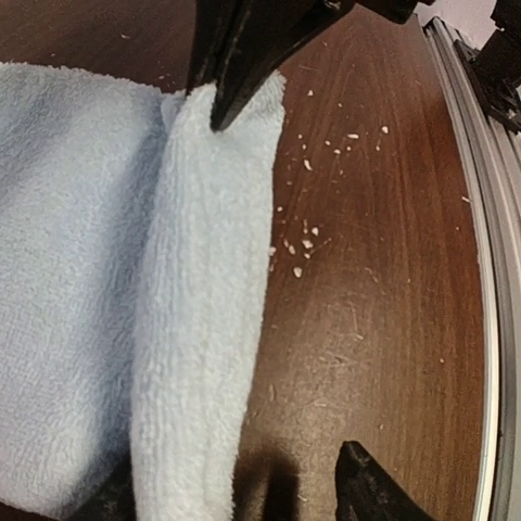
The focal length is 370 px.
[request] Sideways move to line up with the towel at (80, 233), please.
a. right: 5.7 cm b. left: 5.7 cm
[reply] b
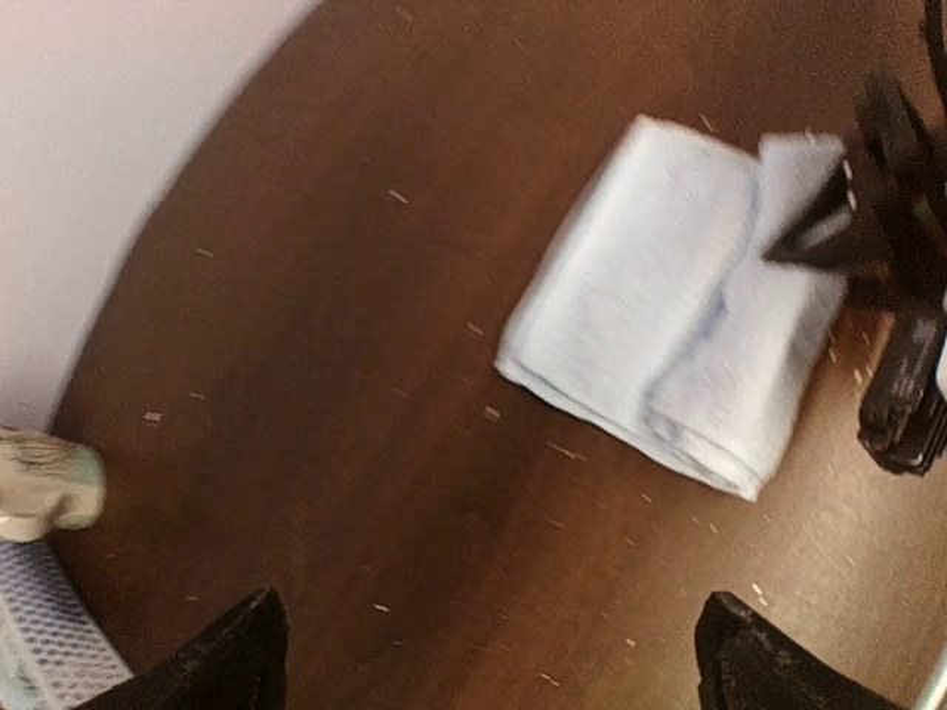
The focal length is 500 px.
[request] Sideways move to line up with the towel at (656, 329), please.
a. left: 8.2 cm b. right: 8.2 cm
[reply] b
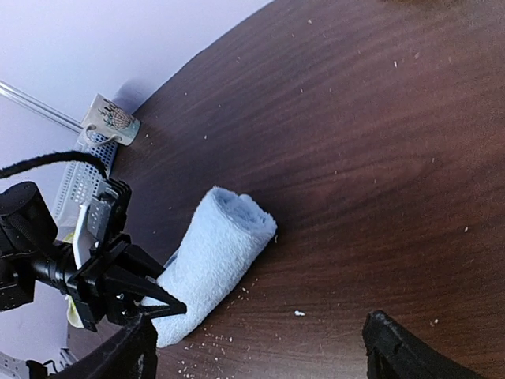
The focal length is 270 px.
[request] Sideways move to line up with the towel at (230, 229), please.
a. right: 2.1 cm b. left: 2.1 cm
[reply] b
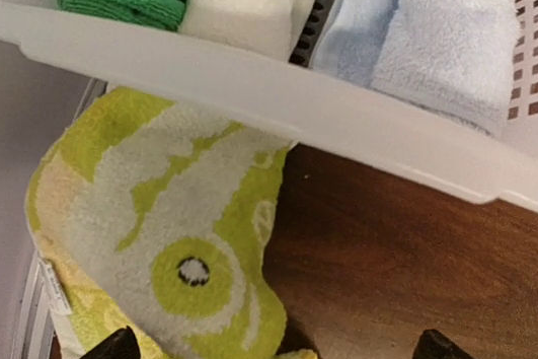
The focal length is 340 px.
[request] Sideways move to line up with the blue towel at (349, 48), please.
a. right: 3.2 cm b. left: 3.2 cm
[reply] a
